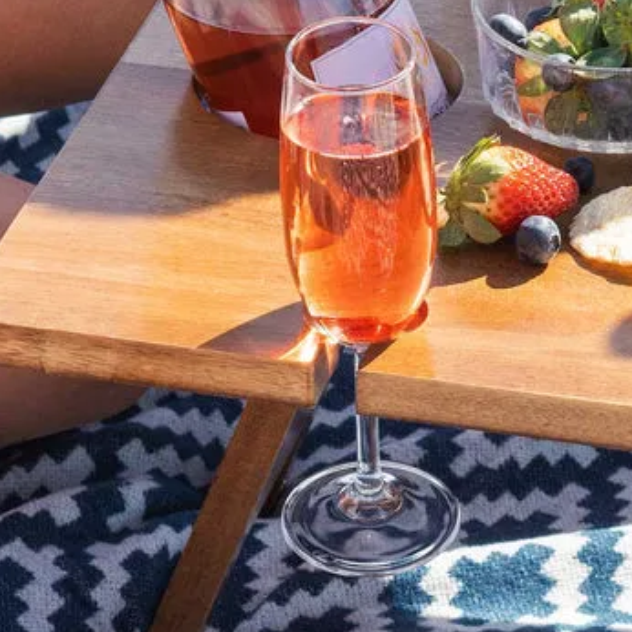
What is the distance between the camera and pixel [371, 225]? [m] 1.20
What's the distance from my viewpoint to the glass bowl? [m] 1.34
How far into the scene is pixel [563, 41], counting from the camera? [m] 1.35
